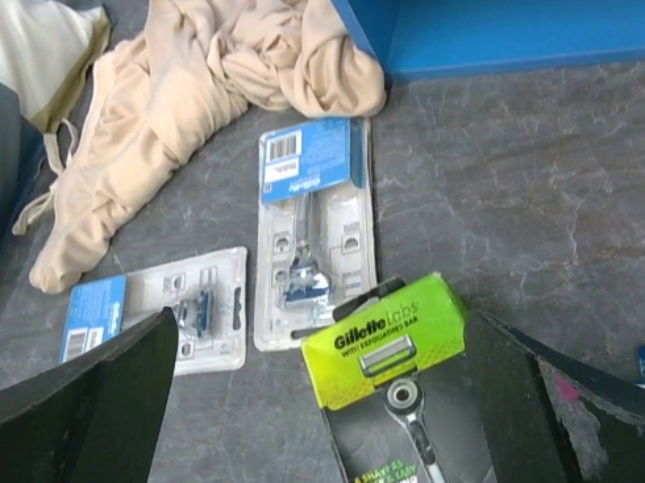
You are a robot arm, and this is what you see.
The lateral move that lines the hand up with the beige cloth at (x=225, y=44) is 9cm to the left.
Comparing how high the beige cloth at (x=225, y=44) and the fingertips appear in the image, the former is higher.
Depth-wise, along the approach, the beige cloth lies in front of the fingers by 38cm.
